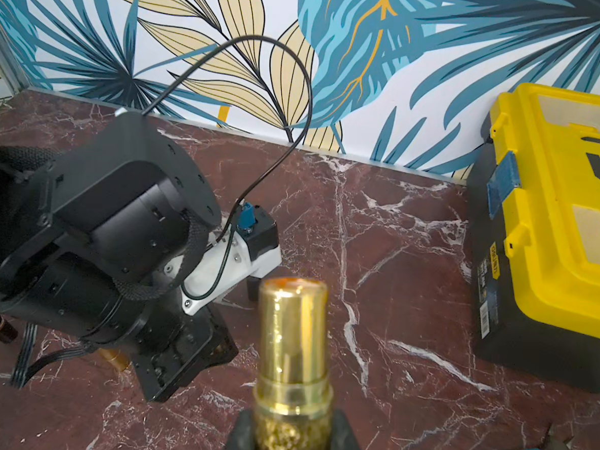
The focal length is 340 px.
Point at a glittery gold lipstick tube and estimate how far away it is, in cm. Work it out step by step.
Location: (294, 394)
Edge pixels: (254, 409), (331, 409)
Size in pixels = 331 - 254 = 77 px
Real size ~ 1.8 cm
Depth = focal length * real size / size in pixels = 340 * 1.8 / 77 = 7.9 cm
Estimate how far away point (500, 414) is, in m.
0.39
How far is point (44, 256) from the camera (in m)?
0.17
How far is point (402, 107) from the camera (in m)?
0.60
